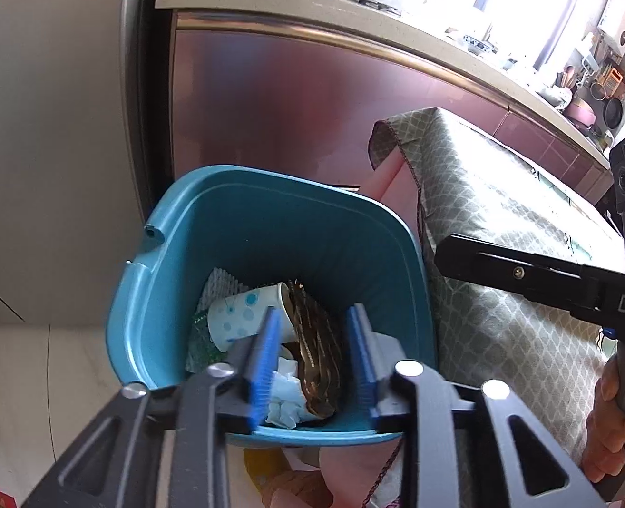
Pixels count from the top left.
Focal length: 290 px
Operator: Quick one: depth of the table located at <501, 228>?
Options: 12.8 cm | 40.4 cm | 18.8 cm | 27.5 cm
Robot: 18.8 cm
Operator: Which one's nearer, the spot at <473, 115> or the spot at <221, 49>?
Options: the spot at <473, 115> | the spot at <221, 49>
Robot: the spot at <221, 49>
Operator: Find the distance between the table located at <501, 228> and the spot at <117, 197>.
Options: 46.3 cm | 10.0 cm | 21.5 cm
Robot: 46.3 cm
